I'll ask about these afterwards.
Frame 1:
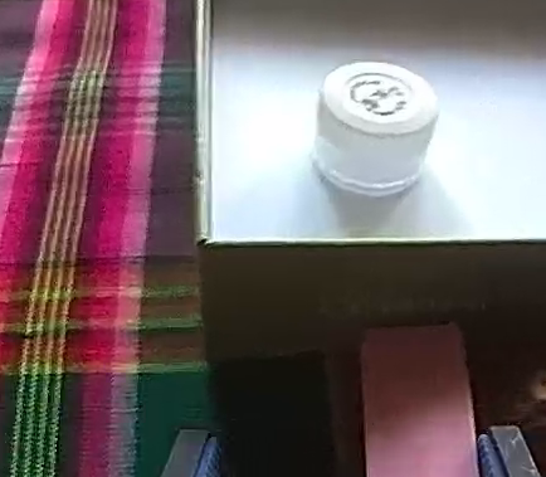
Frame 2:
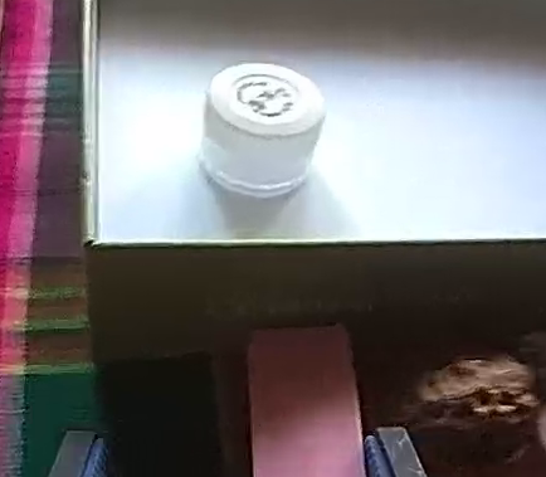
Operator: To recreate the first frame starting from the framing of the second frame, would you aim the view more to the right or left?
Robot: left
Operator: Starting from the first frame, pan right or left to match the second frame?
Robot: right
